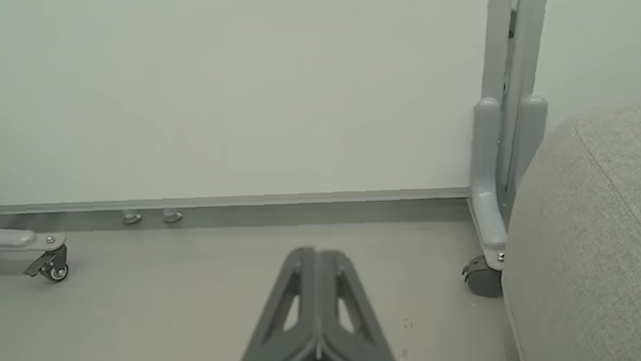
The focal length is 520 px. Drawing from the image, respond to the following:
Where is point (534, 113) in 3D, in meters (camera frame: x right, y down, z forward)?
(0.324, -0.101, 0.816)

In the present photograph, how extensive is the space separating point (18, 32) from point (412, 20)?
2.033 ft

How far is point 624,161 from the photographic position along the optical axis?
427mm

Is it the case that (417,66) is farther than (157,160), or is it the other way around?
(157,160)

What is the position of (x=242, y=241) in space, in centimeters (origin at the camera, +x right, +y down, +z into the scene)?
(-14.6, 11.4, 96.3)

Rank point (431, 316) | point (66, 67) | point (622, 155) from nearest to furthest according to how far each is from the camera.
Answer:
point (622, 155) < point (431, 316) < point (66, 67)

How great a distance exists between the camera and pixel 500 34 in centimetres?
78.1

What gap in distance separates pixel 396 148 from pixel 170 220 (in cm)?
47.7

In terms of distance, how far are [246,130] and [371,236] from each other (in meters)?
0.289

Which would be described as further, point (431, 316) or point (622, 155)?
point (431, 316)

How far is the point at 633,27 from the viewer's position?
2.481 ft

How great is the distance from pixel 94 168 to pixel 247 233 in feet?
0.999

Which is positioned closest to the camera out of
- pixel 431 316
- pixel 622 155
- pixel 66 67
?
pixel 622 155

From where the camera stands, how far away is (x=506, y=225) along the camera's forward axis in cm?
83.8

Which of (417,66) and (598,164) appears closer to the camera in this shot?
(598,164)

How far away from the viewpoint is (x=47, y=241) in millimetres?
884

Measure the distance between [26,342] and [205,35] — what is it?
0.556 metres

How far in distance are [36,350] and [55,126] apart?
1.271 ft

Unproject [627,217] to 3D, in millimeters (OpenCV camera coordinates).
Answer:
(220, 27, 381)

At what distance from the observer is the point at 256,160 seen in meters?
0.911

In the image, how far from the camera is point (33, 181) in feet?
3.180

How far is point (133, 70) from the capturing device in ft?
2.781

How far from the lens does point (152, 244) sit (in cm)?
98.0
